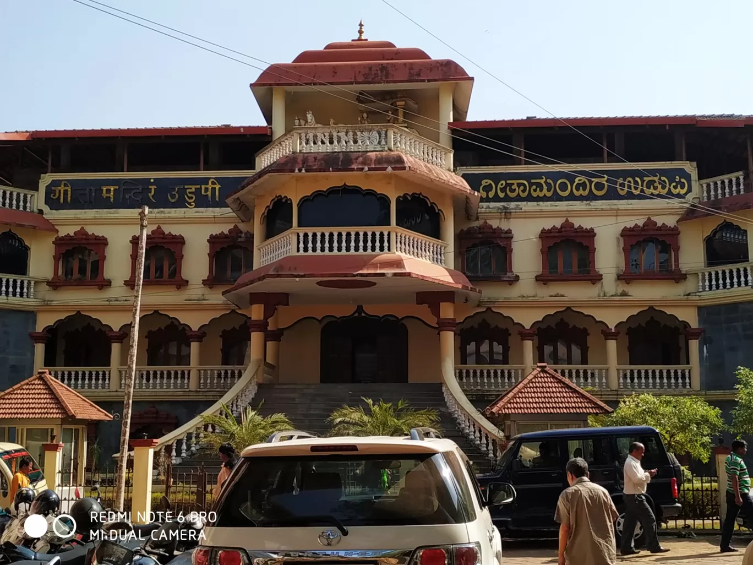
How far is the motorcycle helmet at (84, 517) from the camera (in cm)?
603.9
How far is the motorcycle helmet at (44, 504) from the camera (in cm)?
618.8
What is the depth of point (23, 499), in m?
6.816
